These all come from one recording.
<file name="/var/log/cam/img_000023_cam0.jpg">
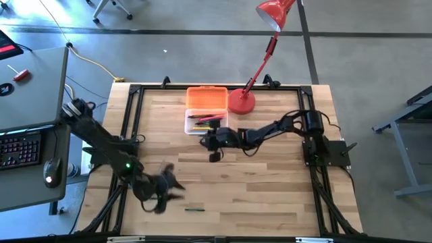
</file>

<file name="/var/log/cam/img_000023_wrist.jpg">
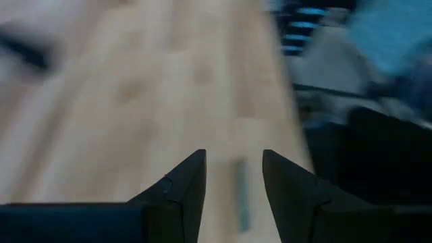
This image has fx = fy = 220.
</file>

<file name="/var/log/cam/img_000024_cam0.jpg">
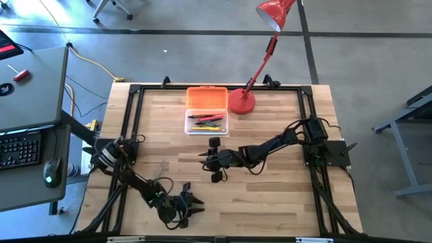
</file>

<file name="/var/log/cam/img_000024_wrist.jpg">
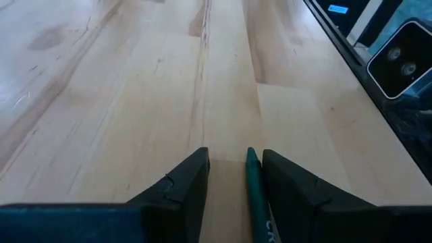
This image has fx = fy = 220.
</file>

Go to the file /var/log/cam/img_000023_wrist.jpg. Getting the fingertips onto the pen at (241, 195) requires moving eighteen millimetres to the right, one hundred fourteen millimetres down and one hundred eighteen millimetres forward.
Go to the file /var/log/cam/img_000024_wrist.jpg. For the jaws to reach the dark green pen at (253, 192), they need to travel six millimetres to the right, eight millimetres down and fourteen millimetres back.
